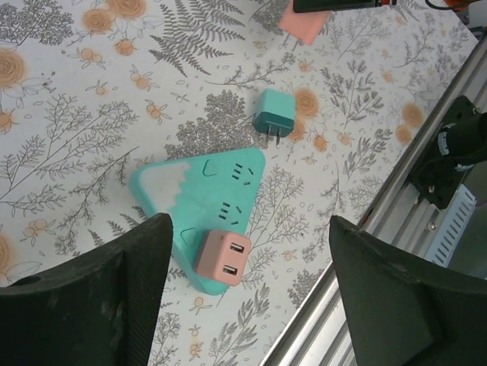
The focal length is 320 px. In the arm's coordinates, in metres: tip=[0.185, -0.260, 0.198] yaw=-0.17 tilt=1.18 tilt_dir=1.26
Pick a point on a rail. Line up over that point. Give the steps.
Rail: at (390, 196)
Going straight down, the gripper lands at: (194, 246)
Gap right in the picture: about 0.264 m
Gap up in the picture: about 0.078 m
Picture right, in the arm's axes = (cos(yaw), sin(yaw)) = (cos(-0.17), sin(-0.17)) = (0.986, -0.169)
Picture up, in the arm's axes = (-sin(yaw), cos(yaw)) = (0.169, 0.986)
Move = gap right * picture right + gap up * picture up = 0.264 * (0.986, -0.169) + 0.078 * (0.169, 0.986) = (0.273, 0.032) m
Goal = tip + move = (0.185, -0.260) + (0.273, 0.032) = (0.458, -0.228) m
Distance to move = sqrt(0.273^2 + 0.032^2) = 0.275 m
Lined up to begin with (within 0.02 m)? 0.275 >= 0.02, so no
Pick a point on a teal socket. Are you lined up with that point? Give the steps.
Teal socket: at (210, 189)
Going straight down, the gripper lands at: (194, 246)
Gap right in the picture: about 0.012 m
Gap up in the picture: about 0.054 m
Picture right, in the arm's axes = (cos(yaw), sin(yaw)) = (cos(-0.17), sin(-0.17)) = (0.986, -0.169)
Picture up, in the arm's axes = (-sin(yaw), cos(yaw)) = (0.169, 0.986)
Move = gap right * picture right + gap up * picture up = 0.012 * (0.986, -0.169) + 0.054 * (0.169, 0.986) = (0.021, 0.051) m
Goal = tip + move = (0.185, -0.260) + (0.021, 0.051) = (0.206, -0.209) m
Distance to move = sqrt(0.021^2 + 0.051^2) = 0.055 m
Lined up (within 0.02 m)? 0.055 >= 0.02, so no
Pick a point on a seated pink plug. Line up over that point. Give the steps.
Seated pink plug: at (223, 258)
Going straight down, the gripper lands at: (194, 246)
Gap right in the picture: about 0.016 m
Gap up in the picture: about -0.011 m
Picture right, in the arm's axes = (cos(yaw), sin(yaw)) = (cos(-0.17), sin(-0.17)) = (0.986, -0.169)
Picture up, in the arm's axes = (-sin(yaw), cos(yaw)) = (0.169, 0.986)
Move = gap right * picture right + gap up * picture up = 0.016 * (0.986, -0.169) + (-0.011) * (0.169, 0.986) = (0.014, -0.014) m
Goal = tip + move = (0.185, -0.260) + (0.014, -0.014) = (0.199, -0.274) m
Distance to move = sqrt(0.014^2 + (-0.014)^2) = 0.01980 m
Lined up to begin with (within 0.02 m)? 0.01980 < 0.02, so yes
